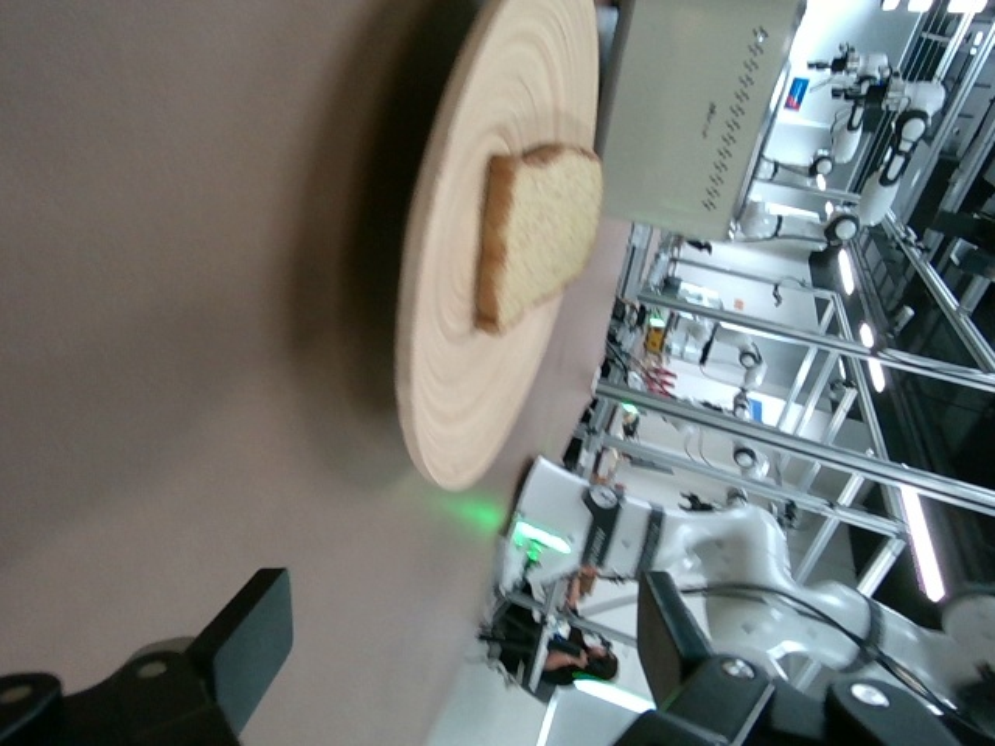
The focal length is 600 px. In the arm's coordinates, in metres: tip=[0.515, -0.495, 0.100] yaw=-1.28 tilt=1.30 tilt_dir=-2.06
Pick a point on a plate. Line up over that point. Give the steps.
Plate: pixel (451, 327)
Spot straight below the gripper: (150, 488)
Gap right in the image ~ 0.184 m
Gap up in the image ~ -0.086 m (as if seen from straight overhead; perspective puts the point's pixel above the landing spot)
Image right, in the arm's axes = (cos(yaw), sin(yaw)) = (cos(-1.28), sin(-1.28)) = (0.287, -0.958)
Image up, in the arm's axes = (-sin(yaw), cos(yaw)) = (0.958, 0.287)
Move = gap right * image right + gap up * image up = 0.184 * (0.287, -0.958) + (-0.086) * (0.958, 0.287) = (-0.030, -0.201) m
Target = tip + move = (0.515, -0.495) + (-0.030, -0.201) = (0.485, -0.696) m
Distance to move = sqrt((-0.030)**2 + (-0.201)**2) = 0.203 m
Lined up to begin with (within 0.02 m)? 0.203 >= 0.02, so no
